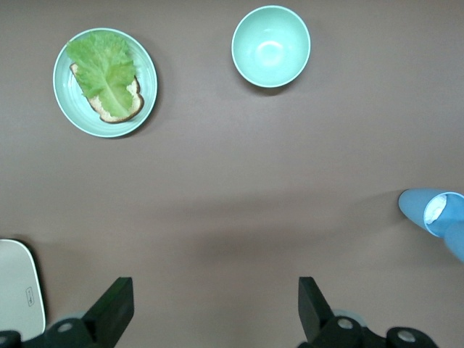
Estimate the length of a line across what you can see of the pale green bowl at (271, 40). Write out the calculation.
Real size ≈ 13.5 cm
Edge pixels: (231, 46), (309, 46)
Apparent size = 309 - 231 = 78 px
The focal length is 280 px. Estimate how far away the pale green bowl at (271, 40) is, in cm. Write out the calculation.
Distance from the camera = focal length · real size / apparent size = 280 · 13.5 / 78 = 48.5 cm
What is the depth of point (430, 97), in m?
0.524
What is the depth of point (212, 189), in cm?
56.3
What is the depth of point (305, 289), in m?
0.134
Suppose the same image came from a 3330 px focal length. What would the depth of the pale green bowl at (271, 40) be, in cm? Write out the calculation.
Distance from the camera = focal length · real size / apparent size = 3330 · 13.5 / 78 = 576.3 cm
